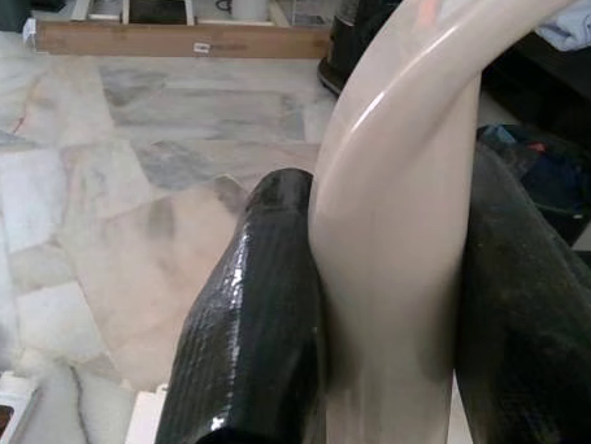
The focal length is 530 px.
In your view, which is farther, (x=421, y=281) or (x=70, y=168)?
(x=70, y=168)

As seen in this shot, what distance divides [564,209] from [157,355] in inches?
27.51

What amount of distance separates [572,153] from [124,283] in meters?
0.850

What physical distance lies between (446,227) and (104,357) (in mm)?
867

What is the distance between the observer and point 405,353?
72 mm

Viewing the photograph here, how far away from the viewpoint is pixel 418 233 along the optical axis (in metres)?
0.060

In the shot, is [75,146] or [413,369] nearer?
[413,369]

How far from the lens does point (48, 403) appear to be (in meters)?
0.778

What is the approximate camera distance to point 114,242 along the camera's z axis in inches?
40.53

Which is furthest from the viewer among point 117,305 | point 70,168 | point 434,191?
point 70,168

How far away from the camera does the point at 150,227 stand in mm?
1067

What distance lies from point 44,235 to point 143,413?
1.449ft

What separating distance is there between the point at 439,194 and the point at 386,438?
0.151ft

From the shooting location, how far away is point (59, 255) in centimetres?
99.1

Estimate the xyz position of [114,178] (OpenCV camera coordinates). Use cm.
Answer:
(-40.1, -9.9, 118.0)

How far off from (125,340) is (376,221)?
2.875ft

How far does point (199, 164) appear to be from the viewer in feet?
4.105

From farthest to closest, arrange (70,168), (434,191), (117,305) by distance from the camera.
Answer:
(70,168) → (117,305) → (434,191)

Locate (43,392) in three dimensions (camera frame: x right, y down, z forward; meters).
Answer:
(-0.365, 0.246, 0.789)

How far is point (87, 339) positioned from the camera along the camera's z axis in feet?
2.833

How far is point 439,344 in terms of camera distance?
7.1 centimetres

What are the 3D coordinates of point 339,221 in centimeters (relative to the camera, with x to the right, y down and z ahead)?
(0.5, 0.0, 6.2)

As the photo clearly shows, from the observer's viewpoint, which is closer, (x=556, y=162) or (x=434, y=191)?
(x=434, y=191)
